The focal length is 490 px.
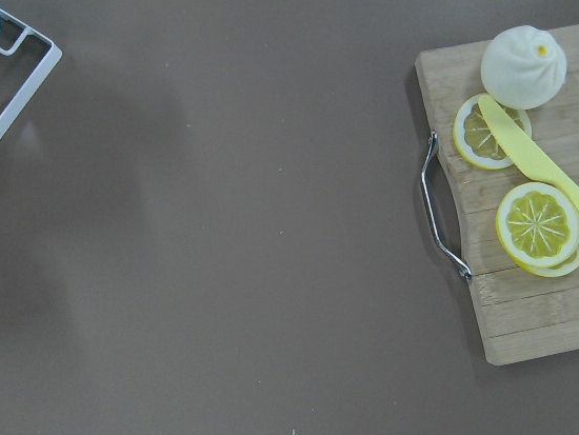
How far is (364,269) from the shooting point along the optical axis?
0.364 m

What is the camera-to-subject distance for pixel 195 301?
362 mm

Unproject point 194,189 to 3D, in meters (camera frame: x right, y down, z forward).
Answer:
(-0.073, -0.022, 0.377)

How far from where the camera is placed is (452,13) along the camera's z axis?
15.72 inches

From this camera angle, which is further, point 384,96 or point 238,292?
point 384,96

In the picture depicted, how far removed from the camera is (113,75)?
0.393m

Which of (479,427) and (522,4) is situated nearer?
(479,427)

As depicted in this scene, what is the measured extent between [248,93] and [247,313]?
0.171 metres

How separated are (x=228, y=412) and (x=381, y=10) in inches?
13.14

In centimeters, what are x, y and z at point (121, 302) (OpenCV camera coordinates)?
(-12.3, 6.3, 36.2)

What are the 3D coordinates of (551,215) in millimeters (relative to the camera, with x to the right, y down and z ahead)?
(185, -2, 341)

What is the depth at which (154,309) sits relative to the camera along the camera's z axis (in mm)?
361

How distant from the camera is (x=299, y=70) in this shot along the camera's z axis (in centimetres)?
39.2

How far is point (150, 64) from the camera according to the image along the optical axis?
395mm

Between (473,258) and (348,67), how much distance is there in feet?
0.579

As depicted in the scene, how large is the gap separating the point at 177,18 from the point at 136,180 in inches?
5.38

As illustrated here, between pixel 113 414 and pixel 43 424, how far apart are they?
50 millimetres

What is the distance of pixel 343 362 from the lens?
352 millimetres

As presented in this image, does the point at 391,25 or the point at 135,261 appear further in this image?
the point at 391,25

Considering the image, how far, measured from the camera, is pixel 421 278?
1.188ft

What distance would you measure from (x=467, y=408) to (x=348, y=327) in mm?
103
